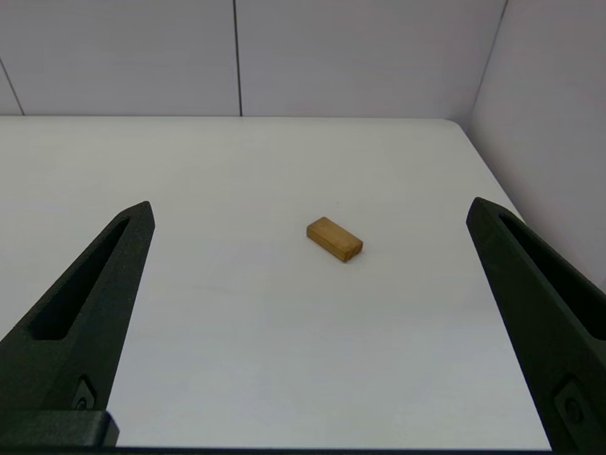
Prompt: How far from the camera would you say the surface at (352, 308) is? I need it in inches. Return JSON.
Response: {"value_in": 15.1}

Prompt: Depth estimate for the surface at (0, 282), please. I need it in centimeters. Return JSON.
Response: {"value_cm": 38.7}

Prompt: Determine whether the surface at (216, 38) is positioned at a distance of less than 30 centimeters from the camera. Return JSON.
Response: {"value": false}

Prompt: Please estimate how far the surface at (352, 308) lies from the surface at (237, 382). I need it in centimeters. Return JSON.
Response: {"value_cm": 12.7}

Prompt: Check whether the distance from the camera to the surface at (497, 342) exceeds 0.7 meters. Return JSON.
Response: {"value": false}

